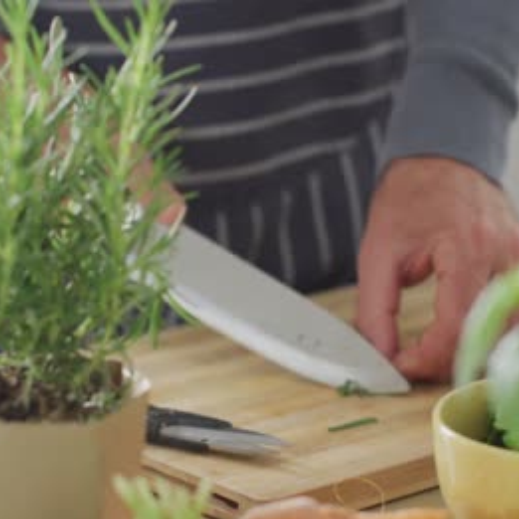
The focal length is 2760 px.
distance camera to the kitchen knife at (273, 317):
1.8 m
